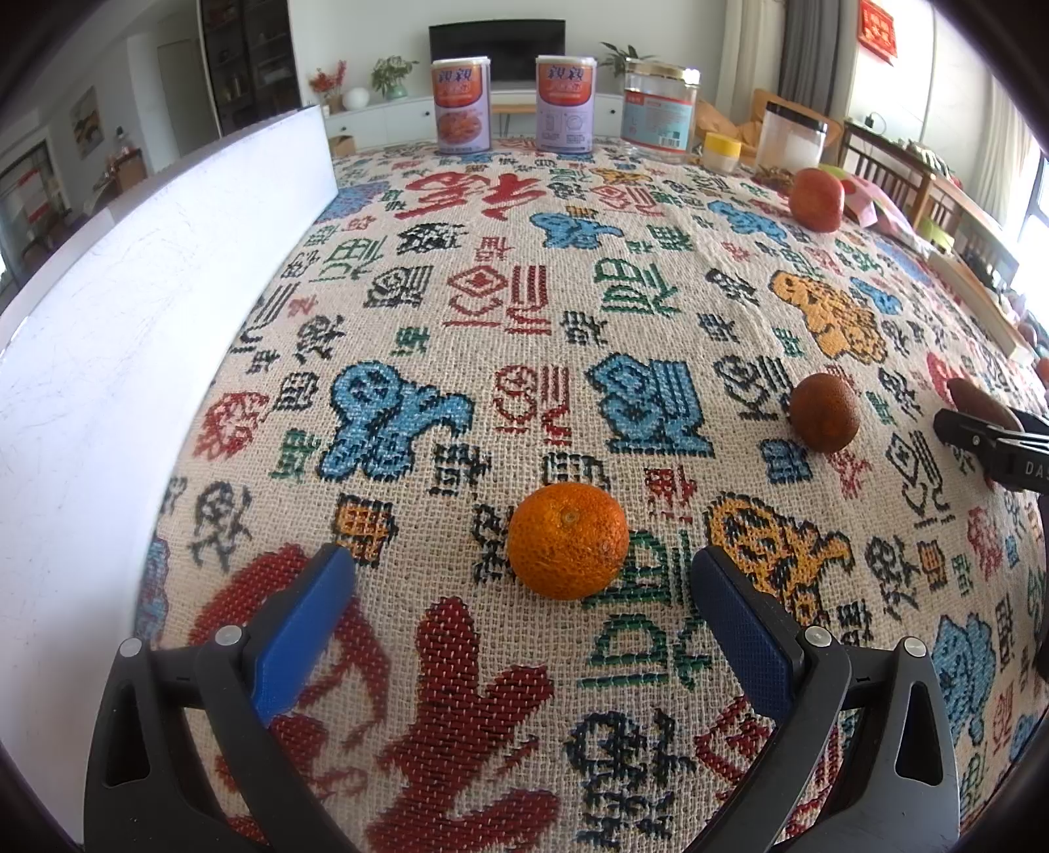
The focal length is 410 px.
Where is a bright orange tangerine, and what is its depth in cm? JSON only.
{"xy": [569, 542], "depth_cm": 9.3}
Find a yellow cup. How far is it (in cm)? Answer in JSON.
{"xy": [722, 150], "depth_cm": 34.8}
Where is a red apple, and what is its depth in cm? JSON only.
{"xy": [815, 199], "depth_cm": 25.3}
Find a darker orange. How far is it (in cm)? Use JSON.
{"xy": [823, 410], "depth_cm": 12.0}
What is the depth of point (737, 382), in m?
0.157
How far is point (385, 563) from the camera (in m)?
0.113
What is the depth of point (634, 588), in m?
0.108
